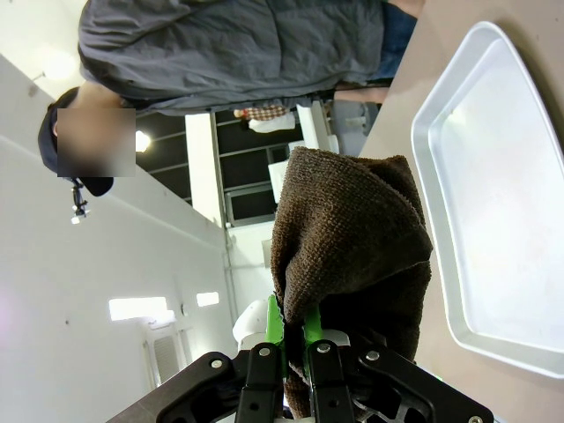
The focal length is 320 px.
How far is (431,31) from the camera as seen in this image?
378 millimetres

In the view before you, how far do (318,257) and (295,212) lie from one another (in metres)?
0.021

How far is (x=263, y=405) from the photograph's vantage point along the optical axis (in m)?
0.078

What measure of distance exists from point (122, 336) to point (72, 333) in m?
0.609

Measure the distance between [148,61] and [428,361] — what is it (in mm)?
835

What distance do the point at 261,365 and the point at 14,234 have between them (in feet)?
6.925

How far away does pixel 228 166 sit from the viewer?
244.77 inches

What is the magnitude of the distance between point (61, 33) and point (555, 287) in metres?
2.953

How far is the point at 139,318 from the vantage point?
106.04 inches

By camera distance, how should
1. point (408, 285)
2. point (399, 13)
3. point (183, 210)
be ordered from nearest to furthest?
1. point (408, 285)
2. point (399, 13)
3. point (183, 210)

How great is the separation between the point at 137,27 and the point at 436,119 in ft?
1.698

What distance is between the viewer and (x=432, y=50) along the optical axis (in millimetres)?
395

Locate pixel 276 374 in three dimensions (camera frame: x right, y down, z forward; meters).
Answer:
(-0.002, 0.047, 0.089)

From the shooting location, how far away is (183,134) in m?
5.939

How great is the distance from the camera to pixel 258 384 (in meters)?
0.085

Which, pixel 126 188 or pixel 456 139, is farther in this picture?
pixel 126 188

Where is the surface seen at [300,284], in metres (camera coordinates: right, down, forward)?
(0.007, 0.024, 0.115)

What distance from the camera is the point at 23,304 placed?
1406mm

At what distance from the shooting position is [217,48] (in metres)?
0.511

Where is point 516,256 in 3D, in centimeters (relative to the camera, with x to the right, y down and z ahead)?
(26.7, 4.6, 29.8)

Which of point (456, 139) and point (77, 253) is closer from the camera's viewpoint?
point (456, 139)

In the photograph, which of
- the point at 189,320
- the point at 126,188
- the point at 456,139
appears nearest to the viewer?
the point at 456,139

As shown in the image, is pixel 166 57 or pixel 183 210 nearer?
pixel 166 57
